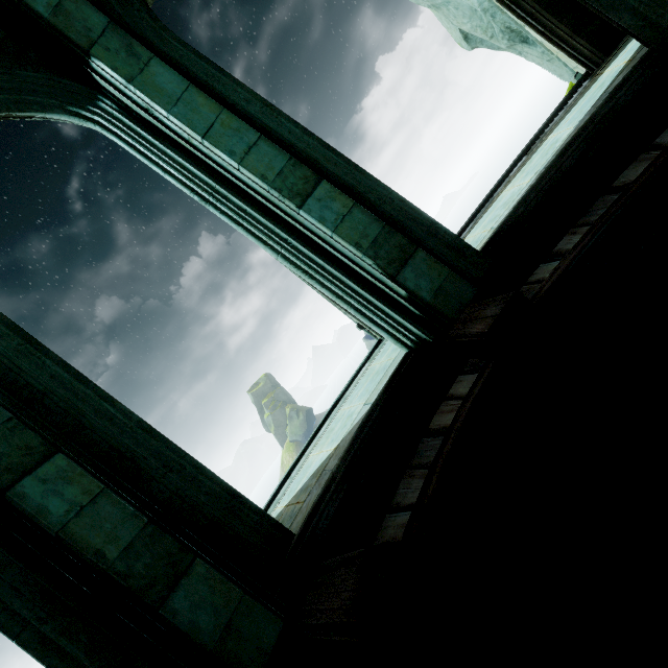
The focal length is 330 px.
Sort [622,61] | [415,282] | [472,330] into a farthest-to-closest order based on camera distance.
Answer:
[622,61]
[415,282]
[472,330]

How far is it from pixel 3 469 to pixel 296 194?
3123 mm

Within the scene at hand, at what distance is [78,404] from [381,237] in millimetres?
3088

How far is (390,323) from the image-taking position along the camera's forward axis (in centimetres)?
375

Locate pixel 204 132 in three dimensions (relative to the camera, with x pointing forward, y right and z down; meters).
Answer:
(3.42, -1.33, -2.07)

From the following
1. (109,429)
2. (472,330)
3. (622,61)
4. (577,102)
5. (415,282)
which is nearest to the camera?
(109,429)

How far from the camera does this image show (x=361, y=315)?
3.79 m

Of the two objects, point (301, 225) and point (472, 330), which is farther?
point (301, 225)

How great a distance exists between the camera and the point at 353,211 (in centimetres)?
338

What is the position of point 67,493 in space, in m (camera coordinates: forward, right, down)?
(2.18, -1.74, 1.04)

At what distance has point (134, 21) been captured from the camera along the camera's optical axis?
11.9 feet

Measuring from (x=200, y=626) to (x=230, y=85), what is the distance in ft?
15.9

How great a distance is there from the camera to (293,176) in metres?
3.40

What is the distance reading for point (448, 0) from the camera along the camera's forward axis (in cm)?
716

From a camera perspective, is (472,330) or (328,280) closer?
(472,330)

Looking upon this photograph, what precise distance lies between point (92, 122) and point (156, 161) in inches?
34.4

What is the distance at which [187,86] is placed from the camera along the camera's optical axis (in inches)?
135

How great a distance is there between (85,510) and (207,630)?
1.08 metres

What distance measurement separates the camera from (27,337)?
2.97m

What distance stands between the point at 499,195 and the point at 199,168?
4976 mm

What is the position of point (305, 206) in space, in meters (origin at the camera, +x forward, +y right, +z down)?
(3.39, -0.29, -1.30)

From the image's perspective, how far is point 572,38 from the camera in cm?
522

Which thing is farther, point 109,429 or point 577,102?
point 577,102
